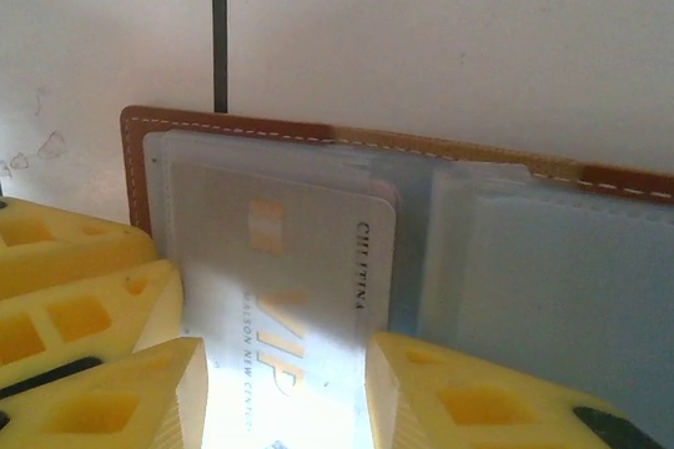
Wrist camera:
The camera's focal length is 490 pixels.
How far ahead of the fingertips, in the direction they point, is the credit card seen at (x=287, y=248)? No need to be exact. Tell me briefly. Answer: Roughly 1 centimeter ahead of the tips.
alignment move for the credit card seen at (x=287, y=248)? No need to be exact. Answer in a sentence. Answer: Move 0 centimeters right and 2 centimeters up to align with the credit card seen at (x=287, y=248).
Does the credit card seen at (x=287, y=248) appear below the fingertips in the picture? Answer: No.
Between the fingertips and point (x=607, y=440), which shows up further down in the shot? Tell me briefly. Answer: In the shot, point (x=607, y=440) appears further down.
